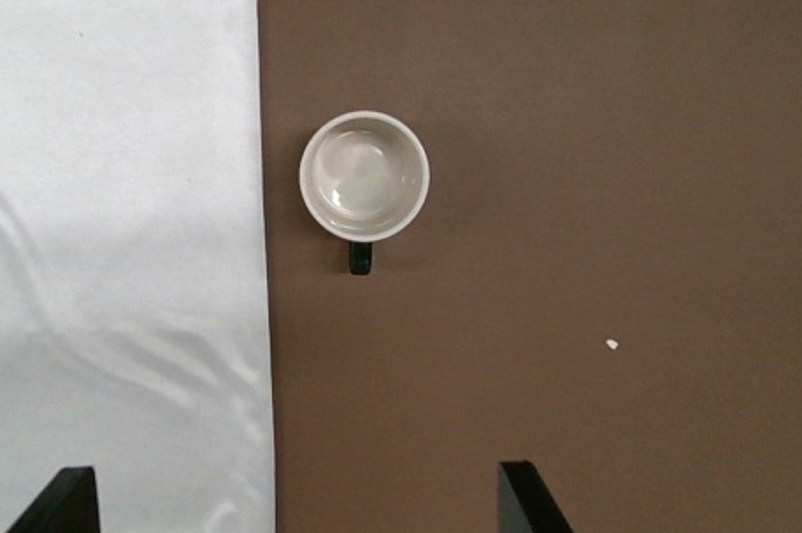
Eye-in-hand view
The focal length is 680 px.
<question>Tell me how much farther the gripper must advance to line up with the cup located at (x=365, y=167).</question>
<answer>Around 425 millimetres to go.</answer>
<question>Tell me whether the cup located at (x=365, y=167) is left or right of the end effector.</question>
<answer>Right, no doubt.</answer>
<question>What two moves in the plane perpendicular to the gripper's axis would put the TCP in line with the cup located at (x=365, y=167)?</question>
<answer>Move 33 millimetres to the right and 62 millimetres up.</answer>
